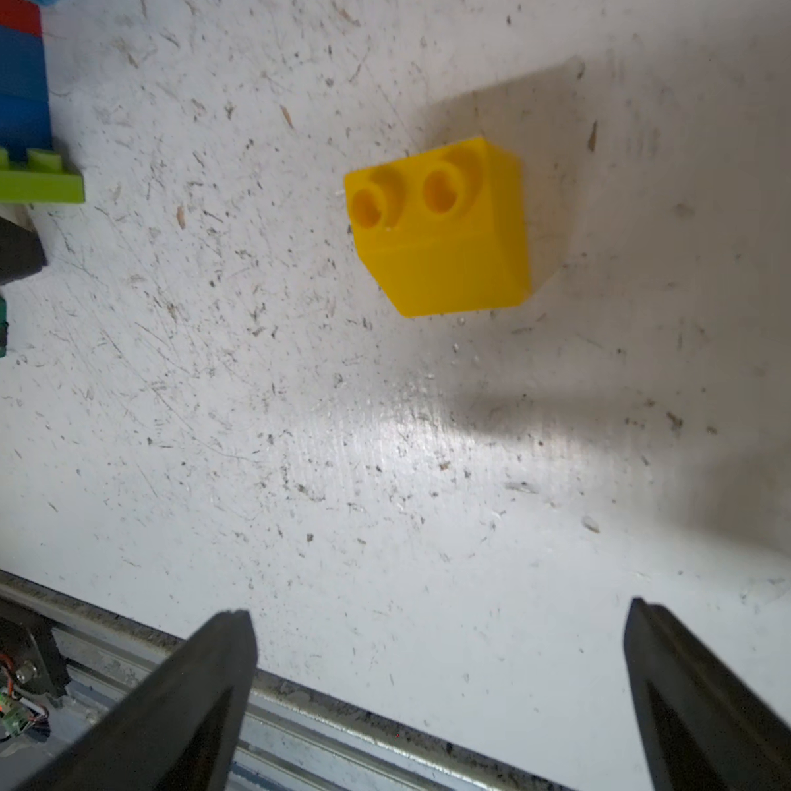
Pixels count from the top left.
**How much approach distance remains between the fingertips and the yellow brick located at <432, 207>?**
30mm

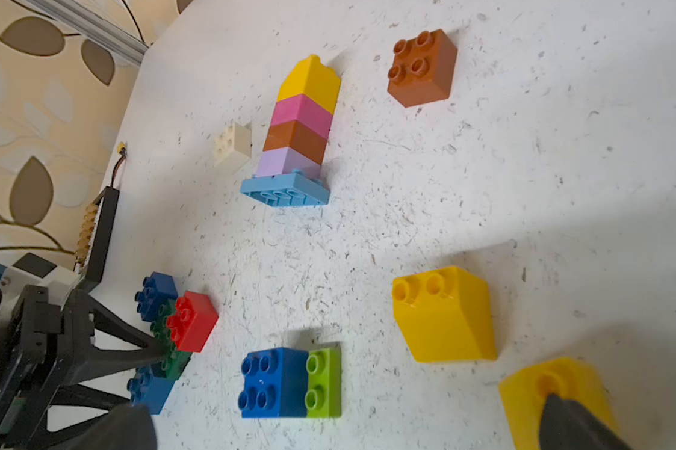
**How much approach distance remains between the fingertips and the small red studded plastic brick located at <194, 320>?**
176mm

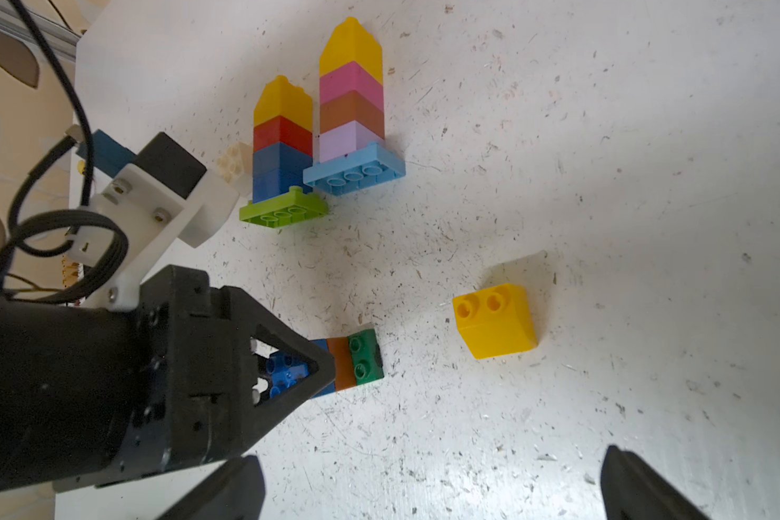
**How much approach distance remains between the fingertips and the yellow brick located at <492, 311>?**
83mm

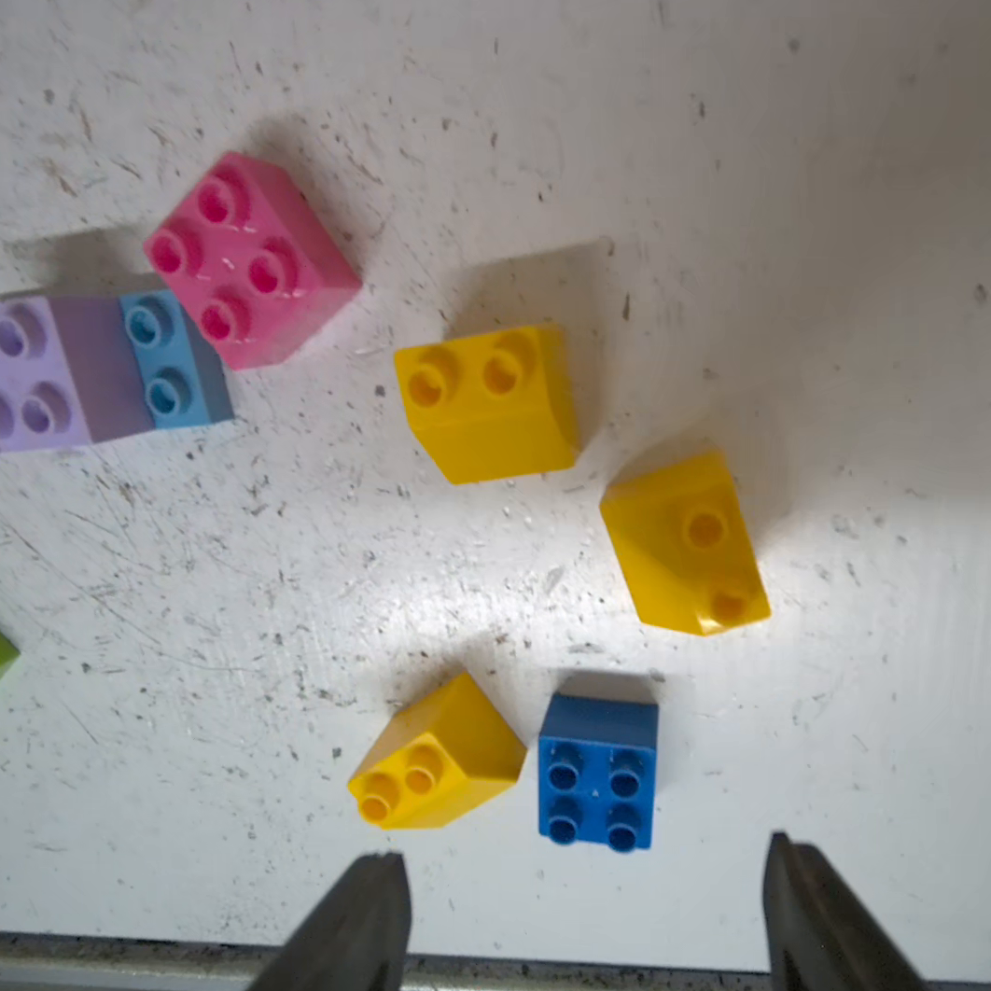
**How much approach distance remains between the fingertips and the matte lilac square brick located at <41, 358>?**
82mm

